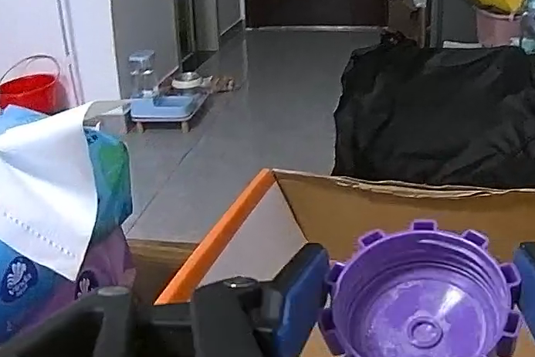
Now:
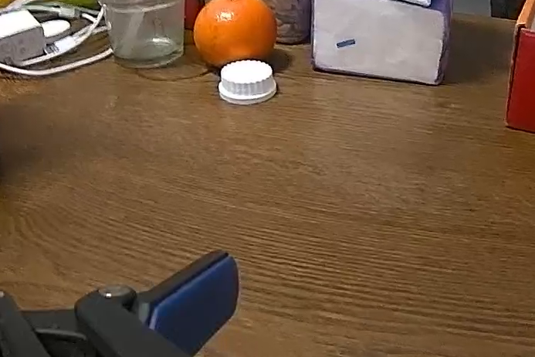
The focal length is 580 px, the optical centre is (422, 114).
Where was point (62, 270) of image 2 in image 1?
out of view
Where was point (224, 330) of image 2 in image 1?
out of view
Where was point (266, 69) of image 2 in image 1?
out of view
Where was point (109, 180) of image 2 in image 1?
out of view
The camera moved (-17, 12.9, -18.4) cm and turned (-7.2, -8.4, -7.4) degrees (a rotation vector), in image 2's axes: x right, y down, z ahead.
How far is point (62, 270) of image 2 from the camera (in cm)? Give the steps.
Match in image 1: out of view, so can't triangulate
Depth ≈ 22.9 cm
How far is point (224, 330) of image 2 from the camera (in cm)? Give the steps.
Match in image 1: out of view, so can't triangulate
Depth ≈ 21.6 cm
